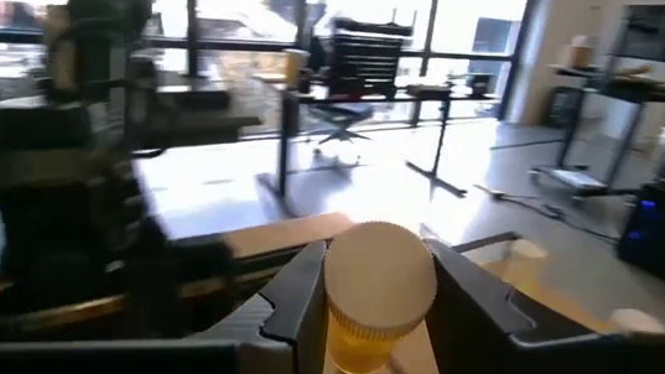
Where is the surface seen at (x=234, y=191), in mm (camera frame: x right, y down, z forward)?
(-691, 30, 2852)

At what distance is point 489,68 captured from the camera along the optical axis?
15.230 ft

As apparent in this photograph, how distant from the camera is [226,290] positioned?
27.3cm

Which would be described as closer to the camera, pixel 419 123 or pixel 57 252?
pixel 57 252

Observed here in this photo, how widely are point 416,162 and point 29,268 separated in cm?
348.7

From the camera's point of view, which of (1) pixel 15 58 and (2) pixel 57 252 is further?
(1) pixel 15 58

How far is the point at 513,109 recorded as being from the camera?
15.951 feet

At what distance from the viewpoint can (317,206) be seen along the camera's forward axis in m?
2.686

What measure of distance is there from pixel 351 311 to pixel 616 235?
3.181m

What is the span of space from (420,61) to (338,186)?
6.486 feet

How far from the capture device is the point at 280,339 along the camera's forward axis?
5.8 cm

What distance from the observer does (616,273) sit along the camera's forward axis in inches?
87.14

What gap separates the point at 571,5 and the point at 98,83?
5.286m

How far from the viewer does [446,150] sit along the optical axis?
13.124 feet

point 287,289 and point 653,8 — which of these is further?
point 653,8

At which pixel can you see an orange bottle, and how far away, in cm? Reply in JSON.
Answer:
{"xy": [375, 300], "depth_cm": 8.4}

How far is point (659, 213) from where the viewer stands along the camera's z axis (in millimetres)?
2180

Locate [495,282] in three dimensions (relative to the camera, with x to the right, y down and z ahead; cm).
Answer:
(3.2, 1.9, 7.8)
